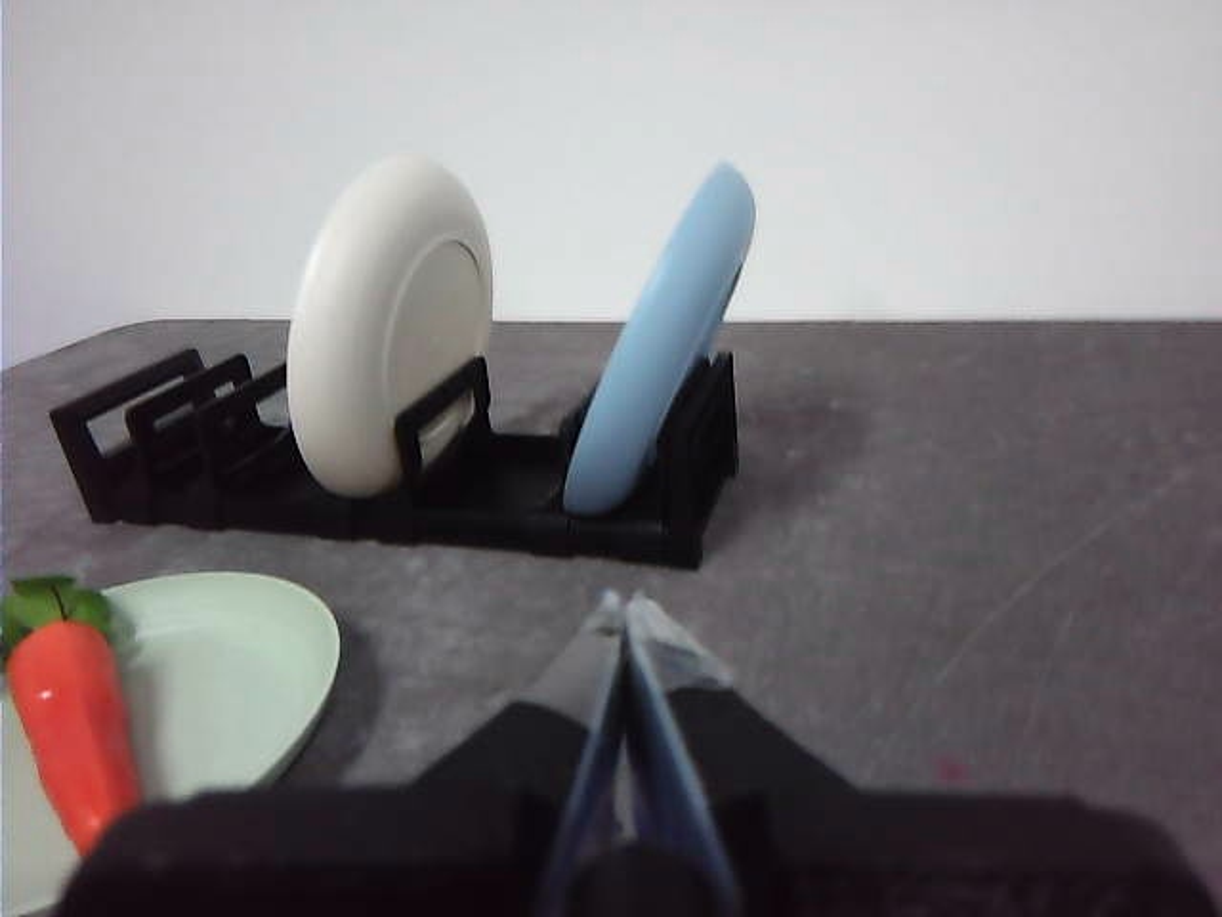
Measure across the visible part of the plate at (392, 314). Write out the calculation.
True size ≈ 18.3 cm
Opposite edges: (345, 496), (434, 162)
Size in pixels = √((434 - 345)² + (496 - 162)²) = 346 px
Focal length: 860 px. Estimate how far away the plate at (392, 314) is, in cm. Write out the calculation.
Distance = focal length × true size / size in pixels = 860 × 18.3 / 346 = 45.5 cm
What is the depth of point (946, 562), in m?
0.422
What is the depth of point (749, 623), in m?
0.394
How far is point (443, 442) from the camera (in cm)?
51.9
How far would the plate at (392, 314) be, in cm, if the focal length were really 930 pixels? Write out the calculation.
Distance = focal length × true size / size in pixels = 930 × 18.3 / 346 = 49.2 cm
